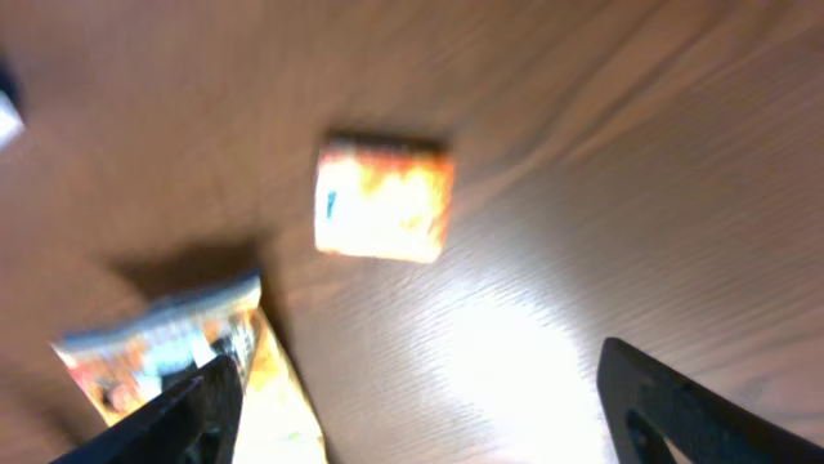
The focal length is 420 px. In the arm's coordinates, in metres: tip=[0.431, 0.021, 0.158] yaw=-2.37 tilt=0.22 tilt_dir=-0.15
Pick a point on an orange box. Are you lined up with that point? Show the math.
Orange box: at (383, 195)
Spot straight below the gripper: (446, 220)
Gap right in the image ≈ -0.032 m
Gap up in the image ≈ 0.020 m
Image right, in the arm's axes = (cos(yaw), sin(yaw)) = (cos(-2.37), sin(-2.37)) = (-0.717, -0.697)
Image up, in the arm's axes = (-sin(yaw), cos(yaw)) = (0.697, -0.717)
Move = gap right × image right + gap up × image up = -0.032 × (-0.717, -0.697) + 0.020 × (0.697, -0.717) = (0.037, 0.008) m
Goal = tip + move = (0.431, 0.021) + (0.037, 0.008) = (0.468, 0.029) m
Distance to move = √(0.037² + 0.008²) = 0.038 m
Lined up (within 0.02 m)? 0.038 ≥ 0.02, so no
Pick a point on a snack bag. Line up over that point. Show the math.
Snack bag: at (193, 348)
Spot straight below the gripper: (446, 220)
Gap right in the image ≈ -0.138 m
Gap up in the image ≈ -0.068 m
Image right, in the arm's axes = (cos(yaw), sin(yaw)) = (cos(-2.37), sin(-2.37)) = (-0.717, -0.697)
Image up, in the arm's axes = (-sin(yaw), cos(yaw)) = (0.697, -0.717)
Move = gap right × image right + gap up × image up = -0.138 × (-0.717, -0.697) + (-0.068) × (0.697, -0.717) = (0.052, 0.145) m
Goal = tip + move = (0.431, 0.021) + (0.052, 0.145) = (0.483, 0.166) m
Distance to move = √(0.052² + 0.145²) = 0.154 m
Lined up already (within 0.02 m)? 0.154 ≥ 0.02, so no
